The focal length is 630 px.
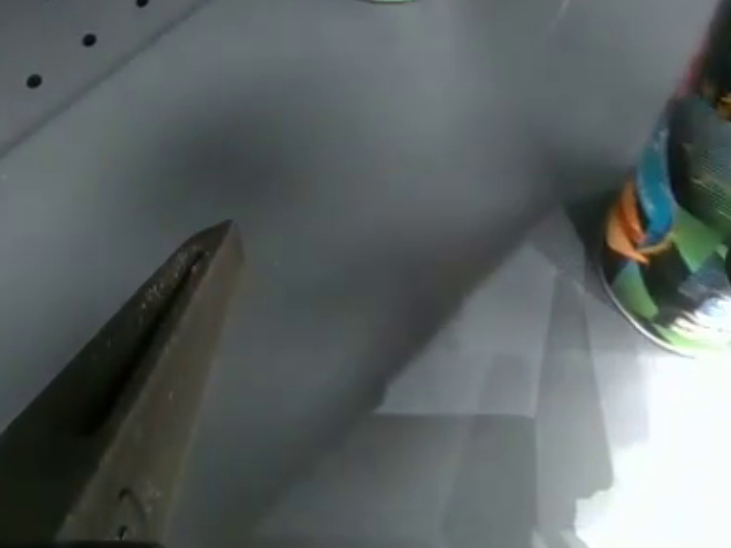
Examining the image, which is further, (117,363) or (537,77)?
(537,77)

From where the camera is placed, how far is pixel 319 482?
0.573 ft

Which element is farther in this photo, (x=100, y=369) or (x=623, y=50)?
(x=623, y=50)

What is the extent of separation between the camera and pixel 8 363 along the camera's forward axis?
19.6cm

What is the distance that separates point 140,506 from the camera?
8.5 centimetres

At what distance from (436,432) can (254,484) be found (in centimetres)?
5.2

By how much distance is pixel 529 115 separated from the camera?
206 millimetres

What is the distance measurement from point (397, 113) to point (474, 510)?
128 mm

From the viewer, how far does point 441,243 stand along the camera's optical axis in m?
0.194

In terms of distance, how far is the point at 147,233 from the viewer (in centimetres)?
20.6

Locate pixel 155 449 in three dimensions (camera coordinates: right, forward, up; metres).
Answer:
(-0.029, 0.090, -0.024)

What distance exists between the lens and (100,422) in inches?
3.35

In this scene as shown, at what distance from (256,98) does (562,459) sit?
6.03 inches

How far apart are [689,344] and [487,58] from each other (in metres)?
0.118

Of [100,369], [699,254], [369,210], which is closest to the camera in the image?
[100,369]

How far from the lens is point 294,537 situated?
0.171m

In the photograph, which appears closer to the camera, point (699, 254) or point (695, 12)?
point (699, 254)

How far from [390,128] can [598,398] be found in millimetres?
109

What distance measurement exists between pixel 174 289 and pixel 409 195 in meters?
0.109

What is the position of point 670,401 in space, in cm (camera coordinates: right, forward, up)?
(9.3, 17.8, -3.9)

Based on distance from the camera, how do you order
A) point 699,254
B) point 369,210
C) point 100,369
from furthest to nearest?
point 369,210 → point 699,254 → point 100,369

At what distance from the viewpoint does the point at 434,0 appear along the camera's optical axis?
227 millimetres

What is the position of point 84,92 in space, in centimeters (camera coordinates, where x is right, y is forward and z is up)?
(-9.5, 22.6, 6.2)
